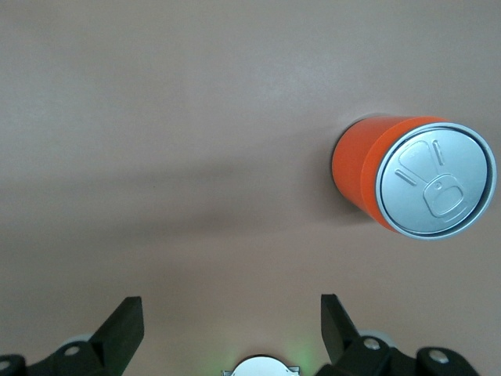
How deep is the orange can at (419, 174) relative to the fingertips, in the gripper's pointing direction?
approximately 0.242 m
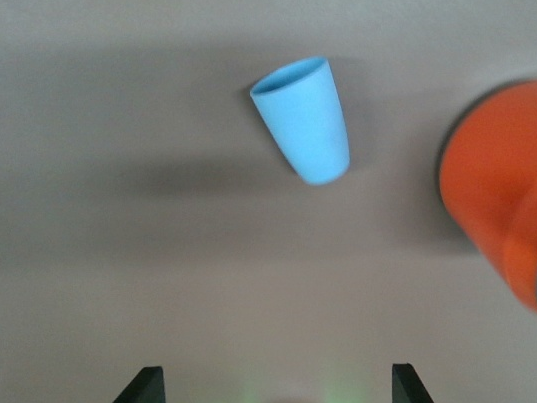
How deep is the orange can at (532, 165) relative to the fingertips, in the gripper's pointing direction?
approximately 0.131 m
